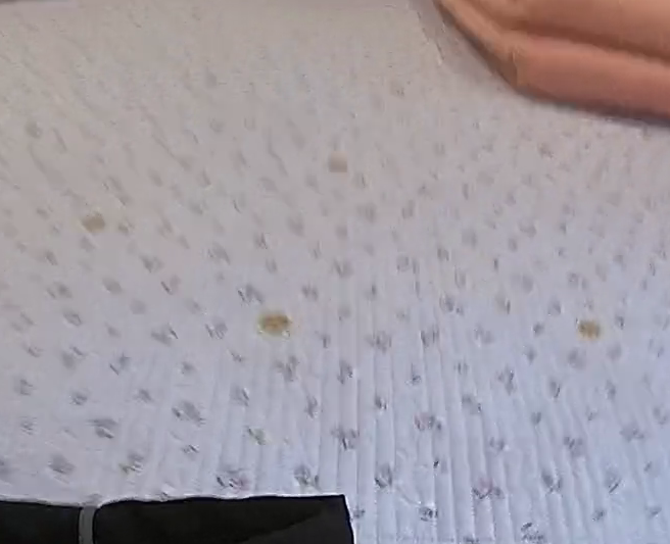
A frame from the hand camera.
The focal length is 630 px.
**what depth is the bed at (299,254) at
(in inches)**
18.9 in.

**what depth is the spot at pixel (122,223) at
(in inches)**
19.7 in.

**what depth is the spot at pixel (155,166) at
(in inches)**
22.7 in.

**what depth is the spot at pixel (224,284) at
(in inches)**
17.6 in.

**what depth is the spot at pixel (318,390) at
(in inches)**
14.8 in.

